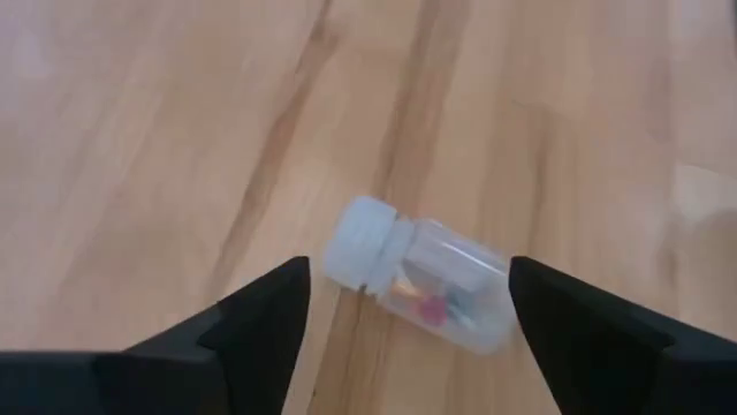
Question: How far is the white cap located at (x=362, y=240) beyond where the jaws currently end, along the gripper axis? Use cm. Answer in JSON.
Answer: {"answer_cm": 3}

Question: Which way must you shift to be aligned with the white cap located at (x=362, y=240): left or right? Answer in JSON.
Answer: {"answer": "left"}

